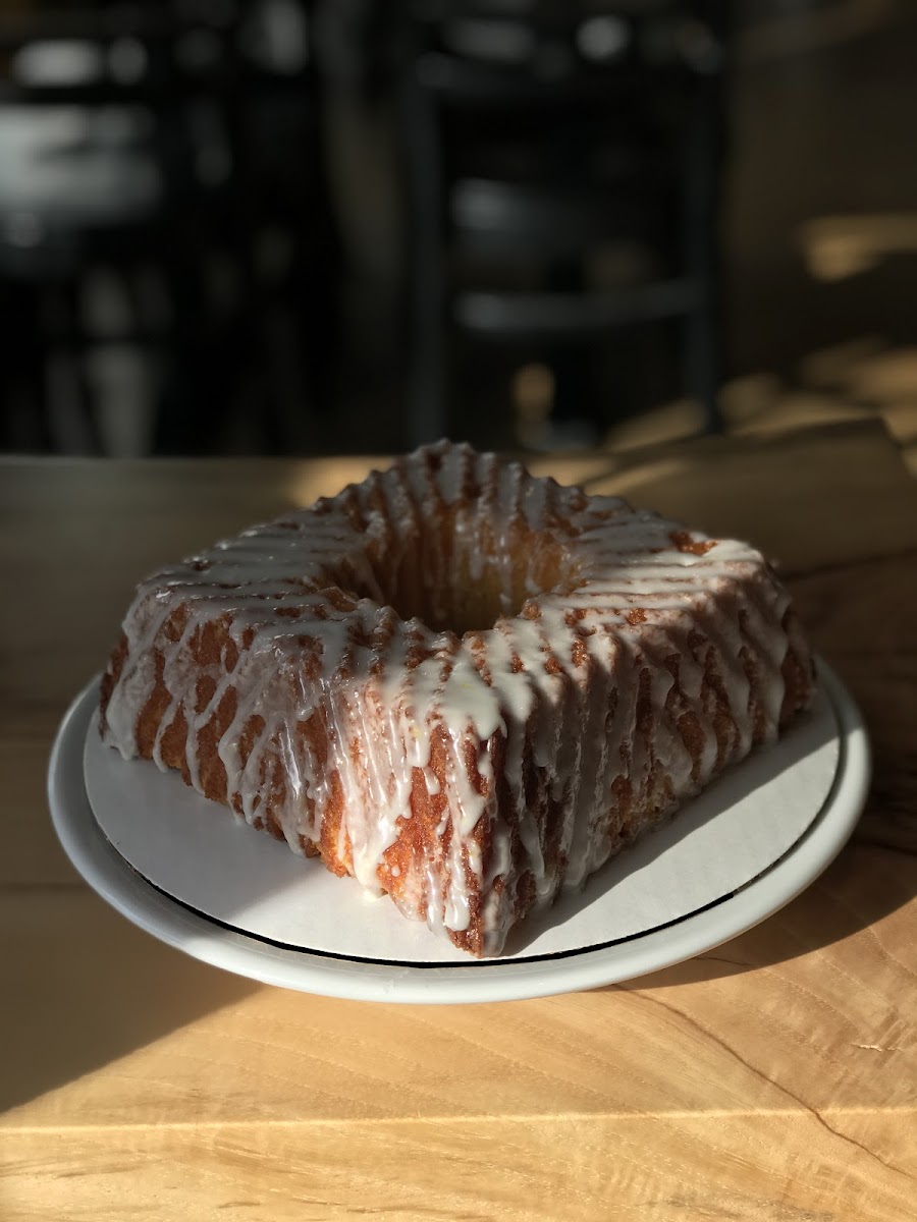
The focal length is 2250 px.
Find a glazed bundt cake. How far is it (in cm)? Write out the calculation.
Pixel: (457, 682)
Opposite edges: (105, 691), (809, 667)
Span in pixels = sqrt((809 - 105)^2 + (691 - 667)^2) = 704 px
Actual span: about 24.7 cm
Distance = focal length * actual span / span in pixels = 2250 * 24.7 / 704 = 78.9 cm
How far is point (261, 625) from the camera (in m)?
0.786
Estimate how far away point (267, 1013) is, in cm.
75.6
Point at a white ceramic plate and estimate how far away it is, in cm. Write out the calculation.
Pixel: (410, 951)
Opposite edges: (92, 884), (844, 841)
Span in pixels = sqrt((844 - 92)^2 + (884 - 841)^2) = 753 px
Actual span: about 25.3 cm
Distance = focal length * actual span / span in pixels = 2250 * 25.3 / 753 = 75.6 cm
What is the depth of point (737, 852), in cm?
76.3
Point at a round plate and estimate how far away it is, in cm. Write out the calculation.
Pixel: (470, 974)
Opposite edges: (109, 900), (837, 851)
Span in pixels = sqrt((837 - 109)^2 + (900 - 851)^2) = 730 px
Actual span: about 23.8 cm
Distance = focal length * actual span / span in pixels = 2250 * 23.8 / 730 = 73.4 cm
